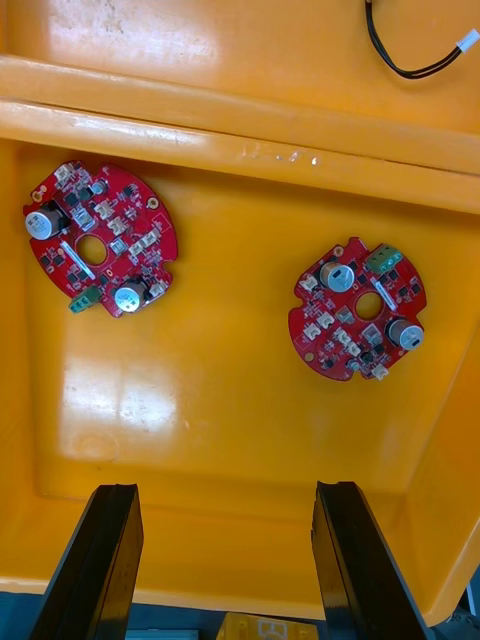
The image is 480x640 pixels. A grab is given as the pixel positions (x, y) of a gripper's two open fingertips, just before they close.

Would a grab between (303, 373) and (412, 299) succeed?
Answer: Yes

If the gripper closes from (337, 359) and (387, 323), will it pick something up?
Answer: No

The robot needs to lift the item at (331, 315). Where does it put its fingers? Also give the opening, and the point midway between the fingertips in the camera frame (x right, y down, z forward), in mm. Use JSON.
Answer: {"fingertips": [[302, 369], [424, 301]], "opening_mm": 90, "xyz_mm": [87, 17, 260]}

